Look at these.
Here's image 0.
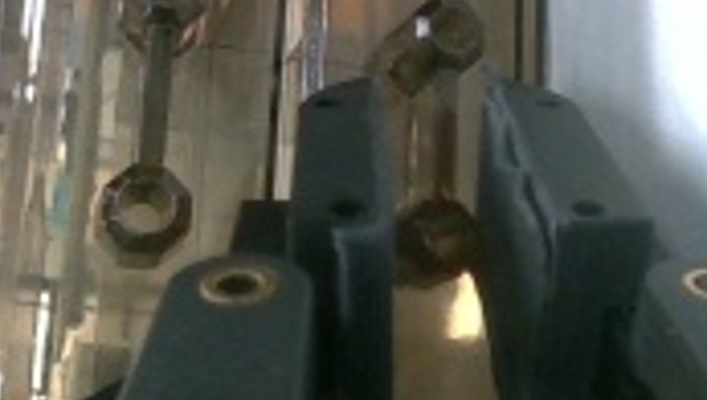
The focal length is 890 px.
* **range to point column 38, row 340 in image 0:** 3.6 in.
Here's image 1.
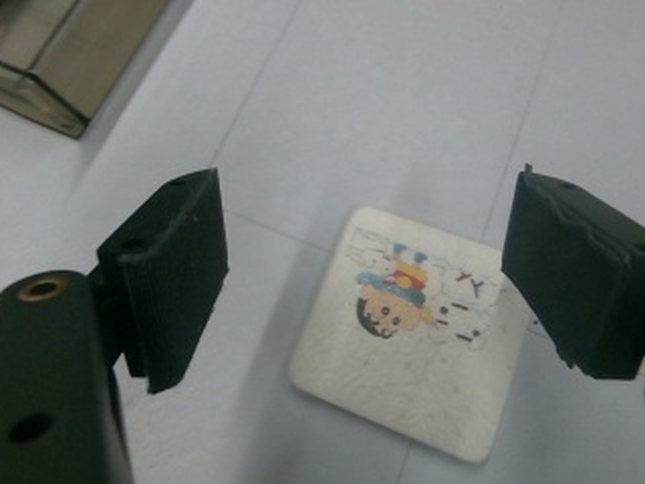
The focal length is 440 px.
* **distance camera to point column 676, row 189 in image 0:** 3.6 in.
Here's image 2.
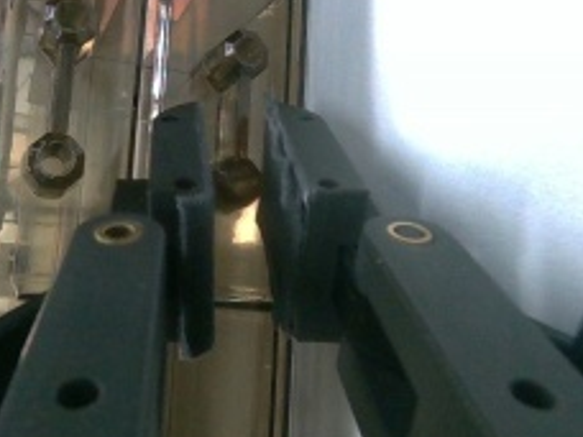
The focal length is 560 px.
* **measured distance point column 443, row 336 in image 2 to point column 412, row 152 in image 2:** 1.7 in.
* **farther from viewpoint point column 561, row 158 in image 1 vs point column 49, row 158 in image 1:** Point column 49, row 158 in image 1.
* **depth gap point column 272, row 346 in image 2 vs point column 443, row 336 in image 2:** 1.9 in.
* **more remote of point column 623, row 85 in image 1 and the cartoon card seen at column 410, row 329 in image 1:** Point column 623, row 85 in image 1.
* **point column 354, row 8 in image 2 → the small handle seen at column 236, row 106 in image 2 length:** 1.3 in.
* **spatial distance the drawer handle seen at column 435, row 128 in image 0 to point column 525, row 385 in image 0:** 1.3 in.
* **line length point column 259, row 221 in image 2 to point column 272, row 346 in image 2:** 1.0 in.
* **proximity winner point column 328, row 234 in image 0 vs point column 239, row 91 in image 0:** Point column 328, row 234 in image 0.
